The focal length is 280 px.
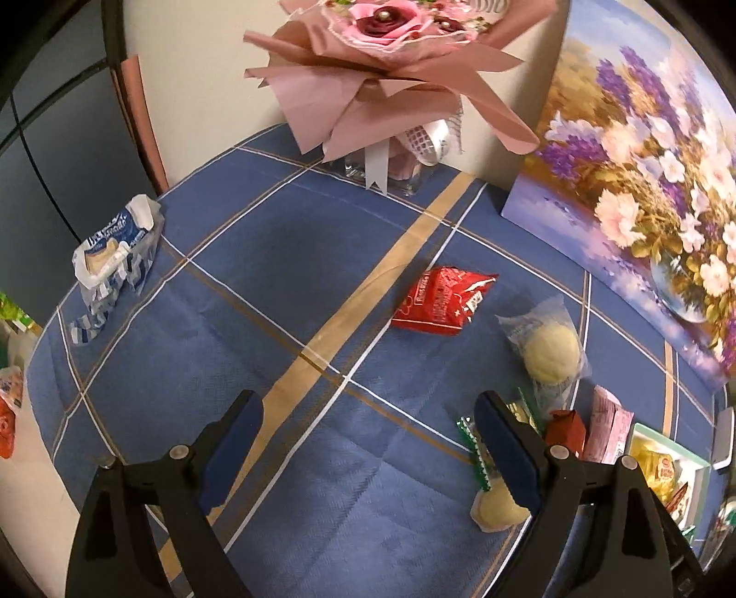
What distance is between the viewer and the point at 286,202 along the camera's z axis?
1.096 ft

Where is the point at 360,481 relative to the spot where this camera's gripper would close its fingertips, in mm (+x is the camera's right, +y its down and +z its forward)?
(-4, 87, 50)

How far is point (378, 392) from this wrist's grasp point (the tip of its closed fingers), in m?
0.091

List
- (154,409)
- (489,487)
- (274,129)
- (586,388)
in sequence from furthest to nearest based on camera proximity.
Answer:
(274,129) > (586,388) > (154,409) > (489,487)

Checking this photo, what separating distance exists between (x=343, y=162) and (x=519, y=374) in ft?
1.239

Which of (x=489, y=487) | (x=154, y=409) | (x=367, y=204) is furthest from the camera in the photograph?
(x=367, y=204)

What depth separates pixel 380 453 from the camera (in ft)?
0.630

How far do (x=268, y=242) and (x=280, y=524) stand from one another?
277 millimetres

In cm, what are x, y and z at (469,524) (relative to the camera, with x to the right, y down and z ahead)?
(7.9, 16.1, 16.1)

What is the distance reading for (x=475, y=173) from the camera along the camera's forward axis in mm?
393

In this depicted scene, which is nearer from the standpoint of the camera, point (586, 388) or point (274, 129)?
point (586, 388)

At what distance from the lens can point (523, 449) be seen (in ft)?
0.228

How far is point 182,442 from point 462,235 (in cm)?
36.2

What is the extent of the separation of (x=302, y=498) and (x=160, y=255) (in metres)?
0.322

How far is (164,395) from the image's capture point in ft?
0.654

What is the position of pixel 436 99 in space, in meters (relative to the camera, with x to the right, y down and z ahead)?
(0.055, -0.169, 0.167)

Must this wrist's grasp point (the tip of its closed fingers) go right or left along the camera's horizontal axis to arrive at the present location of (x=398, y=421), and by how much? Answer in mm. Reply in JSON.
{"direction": "right", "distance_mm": 25}

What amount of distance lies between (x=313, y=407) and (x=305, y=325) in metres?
0.074

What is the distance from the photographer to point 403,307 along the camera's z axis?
241 mm

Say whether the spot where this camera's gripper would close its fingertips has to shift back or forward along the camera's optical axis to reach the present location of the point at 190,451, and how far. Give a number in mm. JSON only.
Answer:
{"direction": "back", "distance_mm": 66}

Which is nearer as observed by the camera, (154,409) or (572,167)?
(154,409)

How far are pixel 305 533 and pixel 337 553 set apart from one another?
28mm

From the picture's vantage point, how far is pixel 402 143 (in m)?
0.249

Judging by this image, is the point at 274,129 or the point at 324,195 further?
the point at 274,129

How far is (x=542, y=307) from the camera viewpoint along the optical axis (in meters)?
0.225

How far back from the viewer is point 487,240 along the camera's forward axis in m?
0.315

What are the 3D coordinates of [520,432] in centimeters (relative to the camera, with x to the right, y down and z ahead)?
(5.1, 3.9, 7.7)
